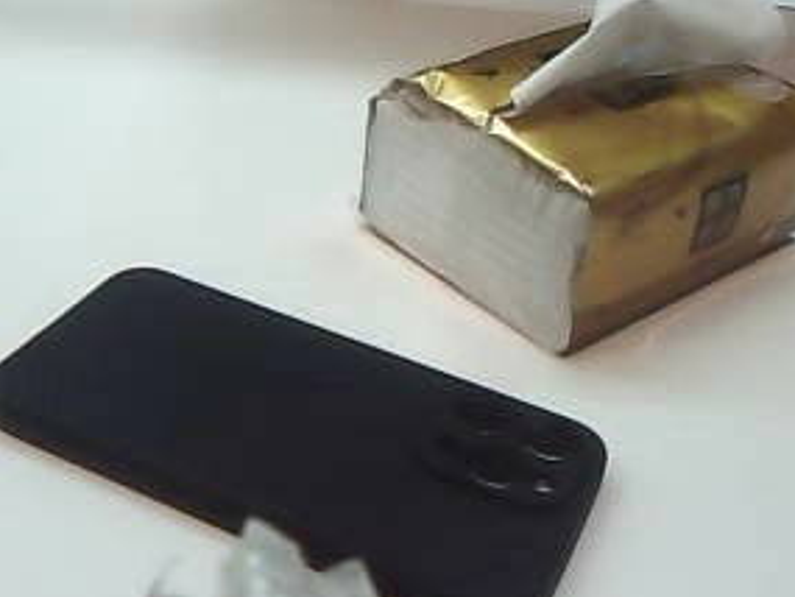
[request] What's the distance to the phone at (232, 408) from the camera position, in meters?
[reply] about 0.347 m
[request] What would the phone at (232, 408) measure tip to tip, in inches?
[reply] about 6.3 in
